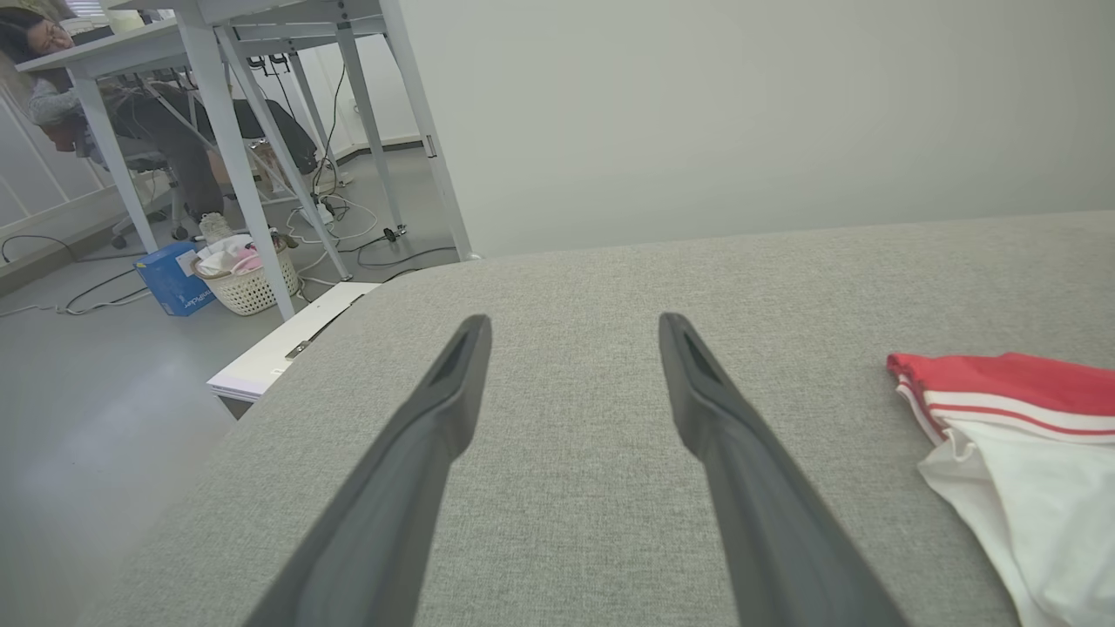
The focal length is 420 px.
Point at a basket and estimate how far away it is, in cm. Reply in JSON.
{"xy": [241, 290], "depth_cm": 125.1}
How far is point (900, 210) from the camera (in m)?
0.595
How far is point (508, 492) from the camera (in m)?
0.229
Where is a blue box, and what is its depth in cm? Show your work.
Position in the image: (184, 294)
Opposite edges: (161, 249), (191, 312)
Size in pixels = sqrt((191 - 161)**2 + (312 - 249)**2) = 70 px
True size ~ 22.4 cm
Distance = focal length * true size / size in pixels = 420 * 22.4 / 70 = 134.4 cm
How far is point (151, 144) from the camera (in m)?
1.855
